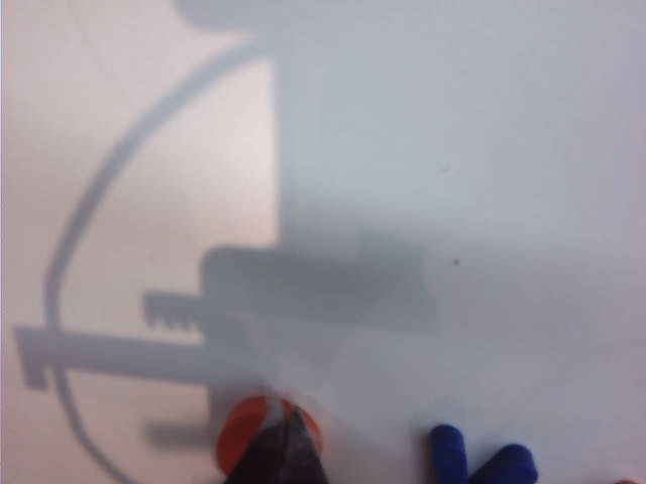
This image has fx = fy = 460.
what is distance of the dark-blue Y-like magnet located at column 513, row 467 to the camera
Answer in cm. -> ~9.9 cm
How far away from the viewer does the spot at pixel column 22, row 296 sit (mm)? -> ~108 mm
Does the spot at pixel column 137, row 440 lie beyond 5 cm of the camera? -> yep
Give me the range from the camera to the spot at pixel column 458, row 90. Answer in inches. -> ~3.1 in
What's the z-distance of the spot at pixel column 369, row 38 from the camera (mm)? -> ~79 mm
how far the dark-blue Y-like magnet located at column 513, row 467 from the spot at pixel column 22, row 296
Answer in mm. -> ~117 mm
